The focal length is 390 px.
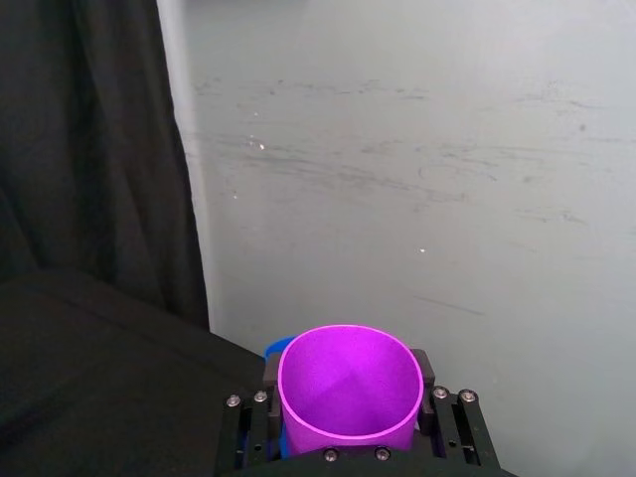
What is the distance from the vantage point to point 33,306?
593 millimetres

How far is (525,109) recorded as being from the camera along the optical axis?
48.6 centimetres

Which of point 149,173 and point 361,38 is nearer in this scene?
point 361,38

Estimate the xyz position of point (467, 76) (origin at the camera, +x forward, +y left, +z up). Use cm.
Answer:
(50.6, -19.5, 21.3)

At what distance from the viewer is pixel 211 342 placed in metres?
0.51

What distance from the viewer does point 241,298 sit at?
952mm

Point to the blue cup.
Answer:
(271,349)

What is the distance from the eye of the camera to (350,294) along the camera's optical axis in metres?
0.76

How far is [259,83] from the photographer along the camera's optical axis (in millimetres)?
687

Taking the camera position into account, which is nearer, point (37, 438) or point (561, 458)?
point (37, 438)

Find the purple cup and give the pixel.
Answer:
(349, 384)

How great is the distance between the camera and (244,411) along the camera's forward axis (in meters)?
0.14

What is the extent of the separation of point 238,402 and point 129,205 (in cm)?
75.2

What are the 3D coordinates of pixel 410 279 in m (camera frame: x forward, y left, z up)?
(0.670, -0.160, -0.070)

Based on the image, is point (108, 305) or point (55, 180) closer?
point (108, 305)

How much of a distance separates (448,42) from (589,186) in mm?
254

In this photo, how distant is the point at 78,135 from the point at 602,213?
0.82m

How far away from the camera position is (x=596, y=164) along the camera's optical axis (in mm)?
467

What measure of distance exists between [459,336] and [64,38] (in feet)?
2.67
